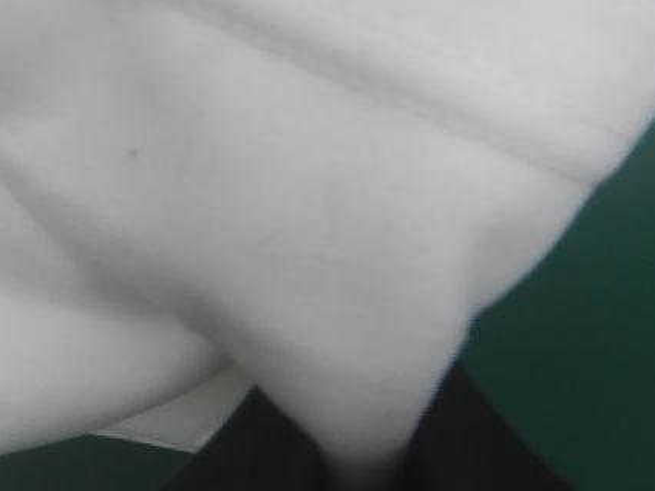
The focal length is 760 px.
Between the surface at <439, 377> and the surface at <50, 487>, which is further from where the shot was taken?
the surface at <50, 487>

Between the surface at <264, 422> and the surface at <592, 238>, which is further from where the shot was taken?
the surface at <592, 238>

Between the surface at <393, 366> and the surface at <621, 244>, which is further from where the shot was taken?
the surface at <621, 244>

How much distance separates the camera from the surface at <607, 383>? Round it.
about 19 centimeters

